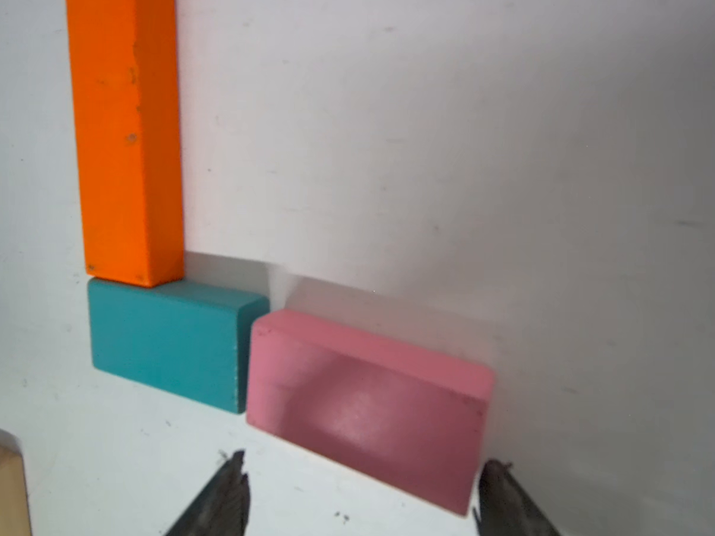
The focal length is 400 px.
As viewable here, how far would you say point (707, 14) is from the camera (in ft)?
0.232

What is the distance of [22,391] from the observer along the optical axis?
0.556 feet

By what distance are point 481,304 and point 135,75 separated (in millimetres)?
104

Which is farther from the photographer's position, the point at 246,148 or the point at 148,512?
the point at 148,512

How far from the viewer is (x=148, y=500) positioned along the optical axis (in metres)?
0.151

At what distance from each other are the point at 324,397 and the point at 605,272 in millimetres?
65

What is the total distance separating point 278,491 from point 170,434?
0.044 meters

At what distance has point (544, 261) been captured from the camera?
88 mm

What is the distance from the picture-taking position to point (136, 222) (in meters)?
0.111

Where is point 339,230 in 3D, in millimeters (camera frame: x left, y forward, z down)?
(5, 103, -9)

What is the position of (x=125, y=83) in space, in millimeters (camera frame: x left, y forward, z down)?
(62, 105, -46)

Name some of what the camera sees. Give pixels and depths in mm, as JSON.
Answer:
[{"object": "orange block", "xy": [123, 110], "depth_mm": 106}, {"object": "pink block", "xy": [367, 413], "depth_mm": 89}, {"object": "short teal block", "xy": [165, 345], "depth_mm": 114}]

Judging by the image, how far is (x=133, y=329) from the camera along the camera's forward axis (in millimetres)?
118

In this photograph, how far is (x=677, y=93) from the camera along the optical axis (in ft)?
0.244

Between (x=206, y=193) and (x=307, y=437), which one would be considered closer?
(x=307, y=437)

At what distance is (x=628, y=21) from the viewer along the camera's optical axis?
0.246 ft

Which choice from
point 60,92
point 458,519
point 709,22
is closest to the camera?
point 709,22

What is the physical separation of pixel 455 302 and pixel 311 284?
0.125 ft
